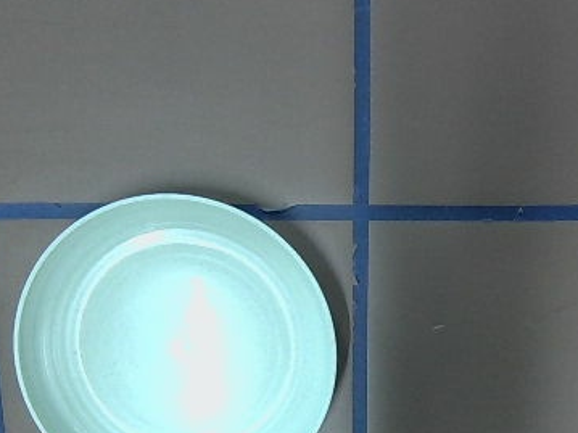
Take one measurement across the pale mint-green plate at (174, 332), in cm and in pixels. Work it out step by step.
Real size: about 19.4 cm
Edges: (15, 347), (335, 347)
Apparent size = 335 - 15 = 320 px
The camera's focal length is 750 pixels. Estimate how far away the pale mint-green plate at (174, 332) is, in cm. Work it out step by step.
Depth = focal length * real size / apparent size = 750 * 19.4 / 320 = 45.5 cm
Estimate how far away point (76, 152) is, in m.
0.456
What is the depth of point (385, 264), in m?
0.472
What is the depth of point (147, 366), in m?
0.476
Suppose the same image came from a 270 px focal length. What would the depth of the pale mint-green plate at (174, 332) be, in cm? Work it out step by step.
Depth = focal length * real size / apparent size = 270 * 19.4 / 320 = 16.4 cm
